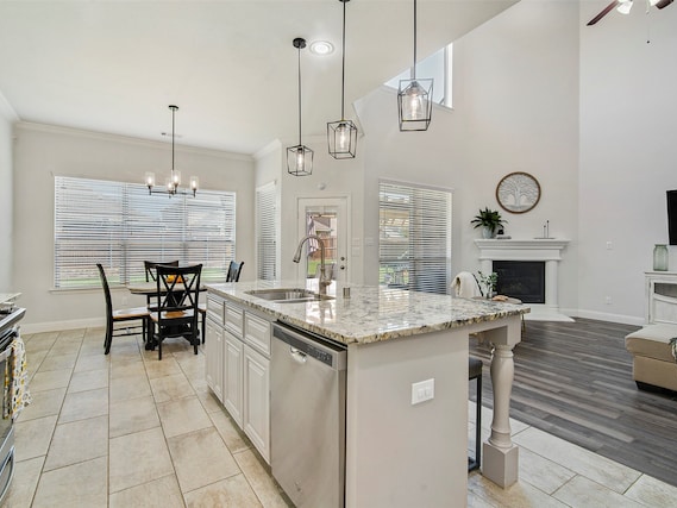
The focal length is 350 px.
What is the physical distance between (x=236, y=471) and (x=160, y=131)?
493cm

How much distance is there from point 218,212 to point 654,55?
731 cm

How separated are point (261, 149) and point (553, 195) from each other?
5279 mm

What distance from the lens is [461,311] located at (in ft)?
5.58

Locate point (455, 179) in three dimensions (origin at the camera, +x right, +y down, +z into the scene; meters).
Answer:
(2.29, -1.47, 6.82)

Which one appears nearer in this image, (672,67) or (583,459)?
(583,459)

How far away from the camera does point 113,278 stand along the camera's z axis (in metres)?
5.41

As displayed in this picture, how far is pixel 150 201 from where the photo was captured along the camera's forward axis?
572cm

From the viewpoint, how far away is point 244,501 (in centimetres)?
172

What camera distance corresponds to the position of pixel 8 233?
4.55 meters

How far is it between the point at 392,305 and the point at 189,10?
256cm

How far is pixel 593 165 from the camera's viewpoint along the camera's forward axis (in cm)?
578

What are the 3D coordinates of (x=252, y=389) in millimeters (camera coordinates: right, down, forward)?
(-509, 806, 2063)

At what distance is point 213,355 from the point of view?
9.23 feet

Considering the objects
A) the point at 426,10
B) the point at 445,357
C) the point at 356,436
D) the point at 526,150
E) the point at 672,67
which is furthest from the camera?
the point at 526,150

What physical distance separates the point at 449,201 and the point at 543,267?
2.05m

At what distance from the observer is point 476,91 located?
6.94 meters

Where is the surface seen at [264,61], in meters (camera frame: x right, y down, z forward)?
(-0.69, -1.80, 3.24)

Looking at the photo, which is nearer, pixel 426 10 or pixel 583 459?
pixel 583 459

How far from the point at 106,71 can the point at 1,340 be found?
294cm

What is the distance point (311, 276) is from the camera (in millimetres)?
5569

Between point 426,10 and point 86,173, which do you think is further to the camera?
point 86,173

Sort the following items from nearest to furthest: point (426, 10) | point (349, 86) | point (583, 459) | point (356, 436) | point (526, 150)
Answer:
point (356, 436) → point (583, 459) → point (426, 10) → point (349, 86) → point (526, 150)
